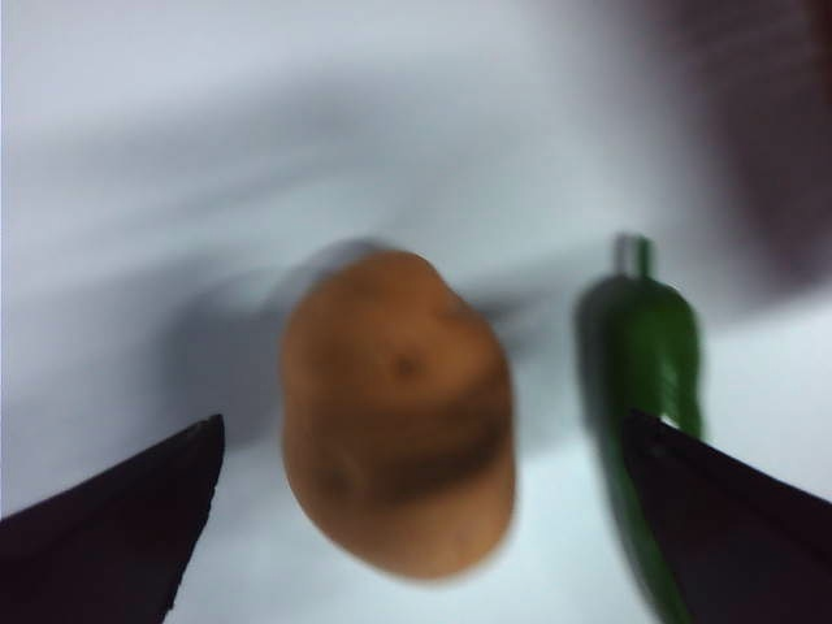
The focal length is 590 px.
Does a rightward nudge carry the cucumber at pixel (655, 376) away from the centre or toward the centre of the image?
away from the centre
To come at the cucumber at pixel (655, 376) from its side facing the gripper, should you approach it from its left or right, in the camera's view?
left
